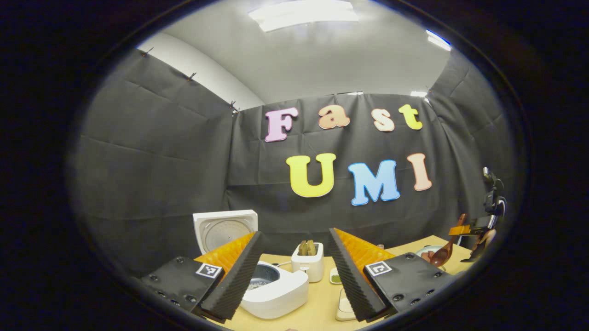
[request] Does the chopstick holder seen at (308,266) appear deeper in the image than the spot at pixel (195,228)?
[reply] Yes.
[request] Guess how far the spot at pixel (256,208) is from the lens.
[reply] Roughly 101.9 centimeters.
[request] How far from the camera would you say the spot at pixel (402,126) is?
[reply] Roughly 89.5 centimeters.
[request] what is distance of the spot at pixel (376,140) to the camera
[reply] Roughly 93.1 centimeters.
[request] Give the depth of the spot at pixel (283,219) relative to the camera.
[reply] Roughly 94.7 centimeters.
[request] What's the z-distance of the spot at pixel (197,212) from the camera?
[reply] Roughly 81.0 centimeters.
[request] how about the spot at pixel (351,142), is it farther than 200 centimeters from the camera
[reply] No.
